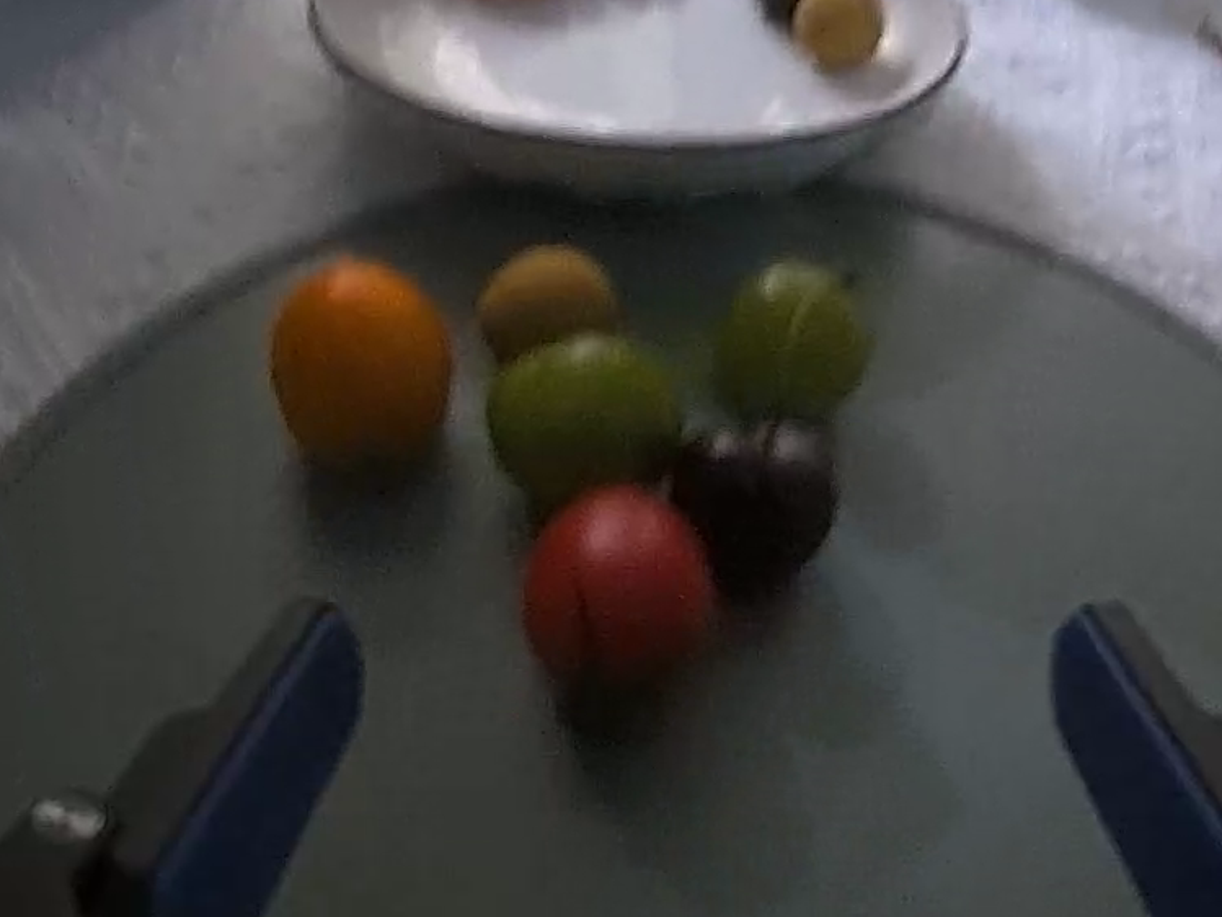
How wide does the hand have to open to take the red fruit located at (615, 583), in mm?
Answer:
27 millimeters.
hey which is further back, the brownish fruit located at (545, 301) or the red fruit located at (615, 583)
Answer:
The brownish fruit.
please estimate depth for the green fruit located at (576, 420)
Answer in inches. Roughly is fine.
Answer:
6 inches.
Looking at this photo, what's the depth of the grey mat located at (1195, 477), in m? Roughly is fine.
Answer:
0.19 meters.
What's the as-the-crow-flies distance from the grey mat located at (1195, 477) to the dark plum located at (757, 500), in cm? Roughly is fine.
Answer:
11 centimeters.
